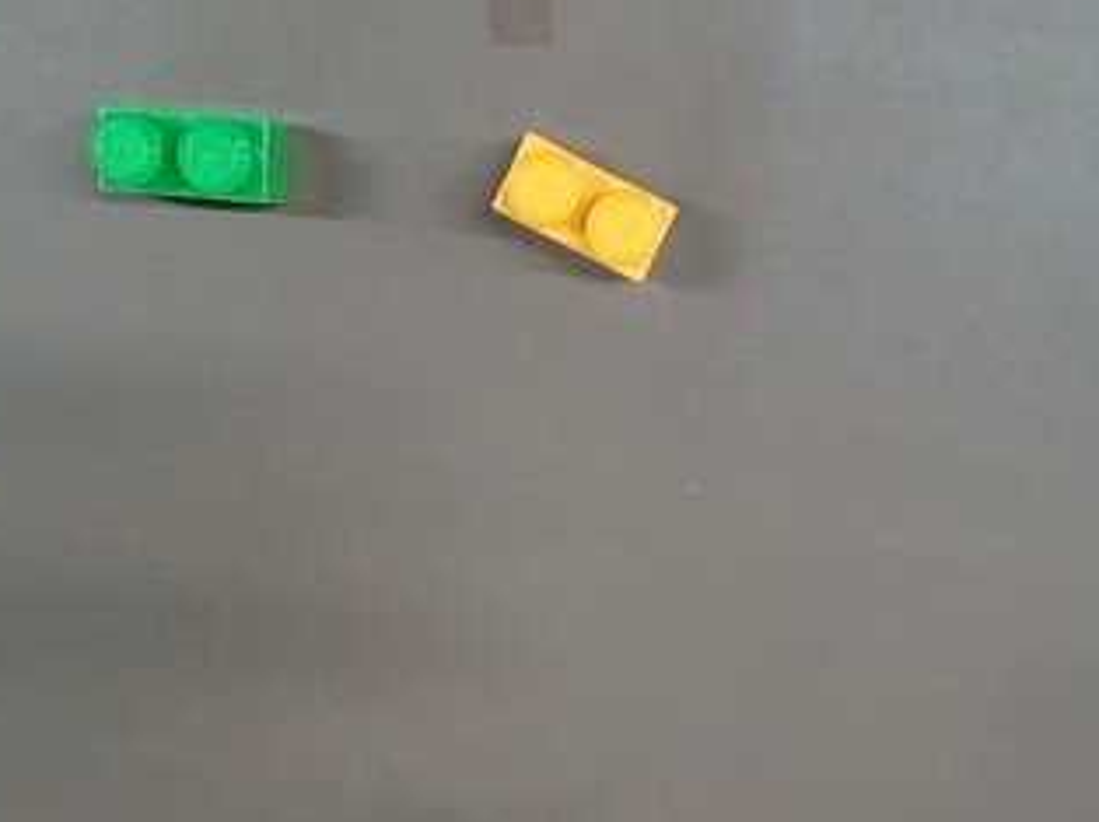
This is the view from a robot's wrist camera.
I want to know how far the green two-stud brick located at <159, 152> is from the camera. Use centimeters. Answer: Around 48.7 cm
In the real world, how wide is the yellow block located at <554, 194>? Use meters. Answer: Around 0.032 m
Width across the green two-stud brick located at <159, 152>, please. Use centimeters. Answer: Around 3.2 cm
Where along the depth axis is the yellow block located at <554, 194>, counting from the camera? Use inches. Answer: Around 19.3 in
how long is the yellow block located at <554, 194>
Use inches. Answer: Around 2.4 in
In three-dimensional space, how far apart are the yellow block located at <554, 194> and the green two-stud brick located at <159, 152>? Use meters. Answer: Around 0.143 m
